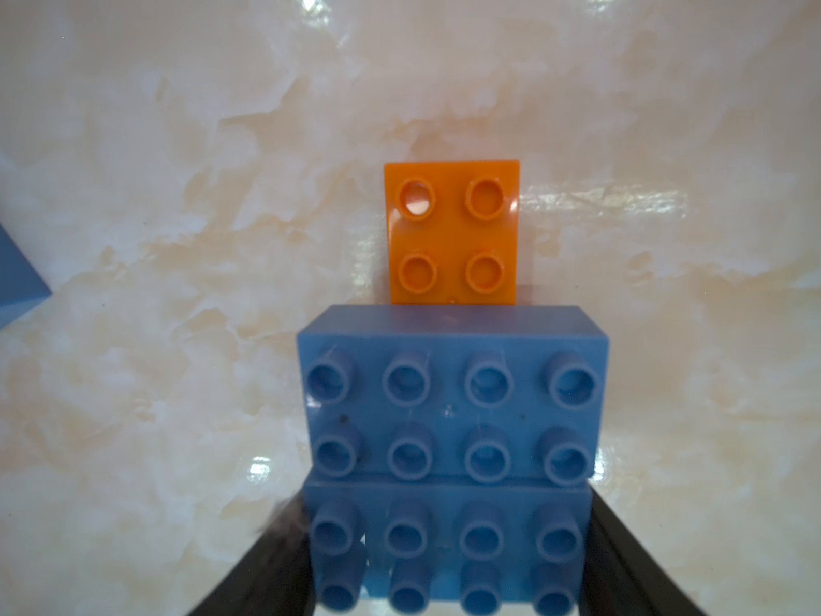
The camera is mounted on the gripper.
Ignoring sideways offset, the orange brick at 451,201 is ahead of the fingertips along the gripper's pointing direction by 2.2 cm.
